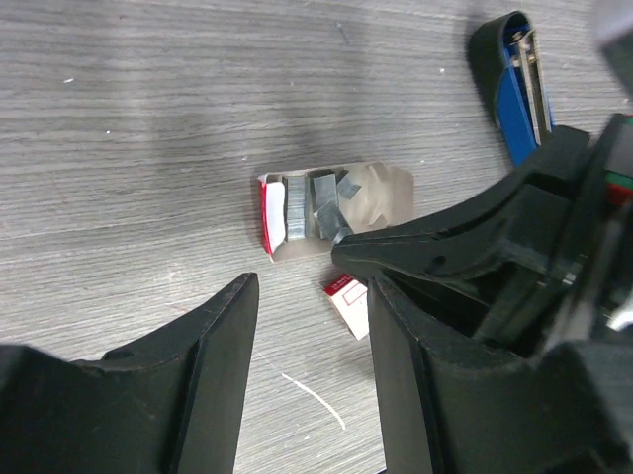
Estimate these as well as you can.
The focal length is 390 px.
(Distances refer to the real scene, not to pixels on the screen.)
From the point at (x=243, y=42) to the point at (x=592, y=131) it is 29.3 cm.
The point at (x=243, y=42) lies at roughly 17.0 cm from the camera.
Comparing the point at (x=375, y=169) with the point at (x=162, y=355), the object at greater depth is the point at (x=375, y=169).
